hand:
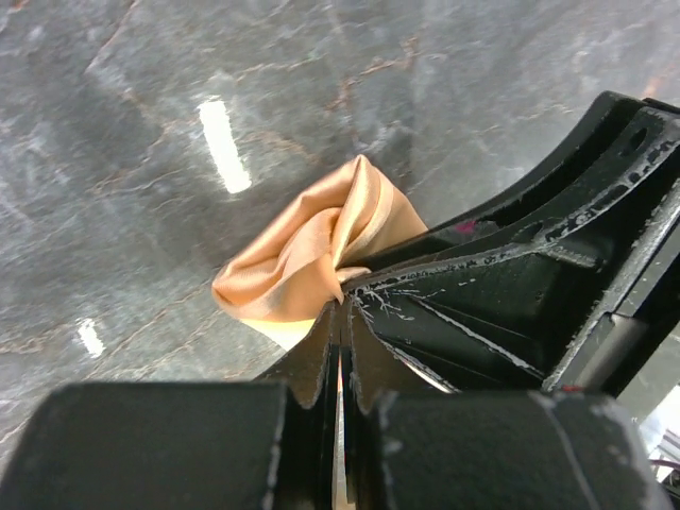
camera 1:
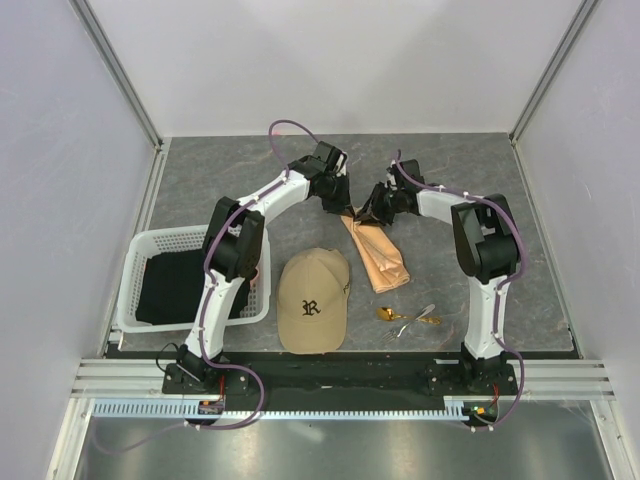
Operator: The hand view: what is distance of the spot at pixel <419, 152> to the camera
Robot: Roughly 182 mm
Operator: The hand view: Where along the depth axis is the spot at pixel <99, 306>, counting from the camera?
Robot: Roughly 138 mm
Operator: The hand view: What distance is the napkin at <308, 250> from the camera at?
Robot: Roughly 141 mm
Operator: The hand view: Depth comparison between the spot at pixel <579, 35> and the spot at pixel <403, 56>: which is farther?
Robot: The spot at pixel <579, 35>
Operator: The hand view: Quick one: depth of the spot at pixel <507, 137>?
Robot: Roughly 207 mm
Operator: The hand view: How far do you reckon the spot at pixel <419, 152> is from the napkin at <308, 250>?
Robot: Roughly 74 mm
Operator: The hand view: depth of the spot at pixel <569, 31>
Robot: Roughly 199 mm
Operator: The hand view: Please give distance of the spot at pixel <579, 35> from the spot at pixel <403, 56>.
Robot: Roughly 109 mm
